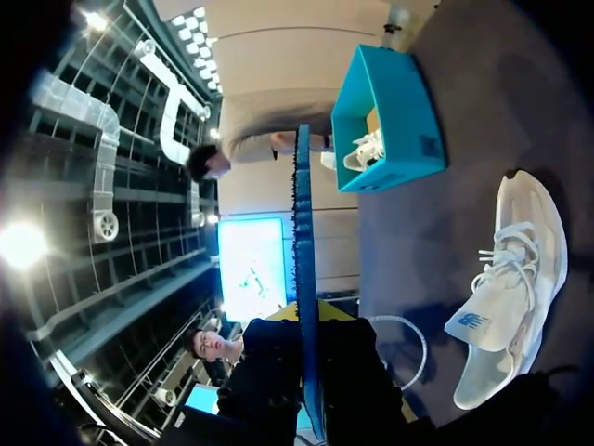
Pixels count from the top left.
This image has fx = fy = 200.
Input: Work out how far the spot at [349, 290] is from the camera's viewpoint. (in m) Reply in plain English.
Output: The camera is separated from the spot at [349, 290] by 2.100 m.
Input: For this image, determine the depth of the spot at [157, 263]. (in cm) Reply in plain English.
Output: From where the picture was taken, the spot at [157, 263] is about 406.9 cm away.
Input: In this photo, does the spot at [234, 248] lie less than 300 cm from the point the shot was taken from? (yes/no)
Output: Yes.
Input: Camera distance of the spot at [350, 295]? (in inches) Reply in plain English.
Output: The depth of the spot at [350, 295] is 82.3 in.
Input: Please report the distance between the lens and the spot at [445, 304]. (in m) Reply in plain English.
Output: Measured from the camera, the spot at [445, 304] is 0.310 m away.
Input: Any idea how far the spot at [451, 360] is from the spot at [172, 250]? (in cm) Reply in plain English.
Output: The direct distance between the spot at [451, 360] and the spot at [172, 250] works out to 635.0 cm.
